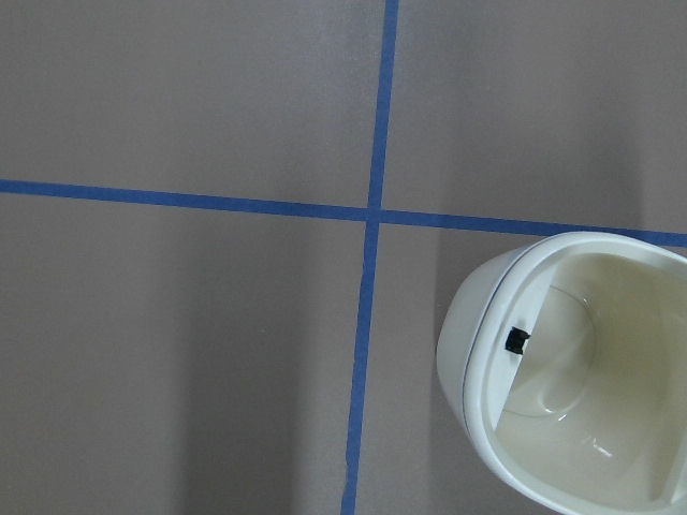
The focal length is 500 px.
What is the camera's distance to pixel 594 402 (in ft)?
1.165

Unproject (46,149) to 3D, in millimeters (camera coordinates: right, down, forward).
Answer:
(-231, -82, 384)

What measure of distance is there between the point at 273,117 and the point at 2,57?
0.221 metres

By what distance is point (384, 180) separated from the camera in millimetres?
375

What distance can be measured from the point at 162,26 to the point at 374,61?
0.167 meters

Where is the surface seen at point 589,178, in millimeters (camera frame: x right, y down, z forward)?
(184, -58, 371)

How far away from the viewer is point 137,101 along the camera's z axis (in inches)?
15.09

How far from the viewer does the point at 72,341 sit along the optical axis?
1.237ft

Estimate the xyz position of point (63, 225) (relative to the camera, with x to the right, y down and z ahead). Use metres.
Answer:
(-0.216, -0.023, 0.381)

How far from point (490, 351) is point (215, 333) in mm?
218

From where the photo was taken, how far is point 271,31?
0.383 metres

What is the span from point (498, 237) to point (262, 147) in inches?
7.53

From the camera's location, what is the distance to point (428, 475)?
36.6cm

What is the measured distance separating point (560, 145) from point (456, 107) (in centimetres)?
8.3

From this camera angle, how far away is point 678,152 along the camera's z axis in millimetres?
370

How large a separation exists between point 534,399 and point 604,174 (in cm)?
17.6

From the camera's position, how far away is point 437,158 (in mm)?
375

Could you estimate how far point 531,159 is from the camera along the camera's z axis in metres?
0.373
